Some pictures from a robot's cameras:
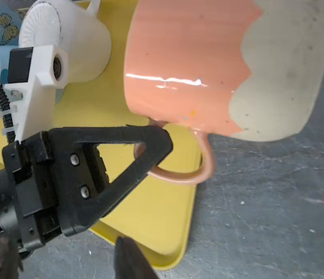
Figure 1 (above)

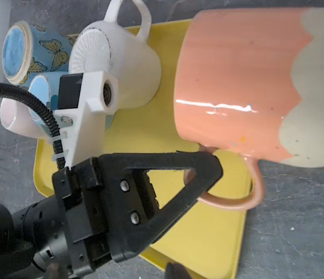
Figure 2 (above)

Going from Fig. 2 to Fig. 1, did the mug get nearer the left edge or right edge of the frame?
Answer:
Left edge.
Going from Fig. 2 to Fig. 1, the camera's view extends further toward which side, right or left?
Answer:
Right.
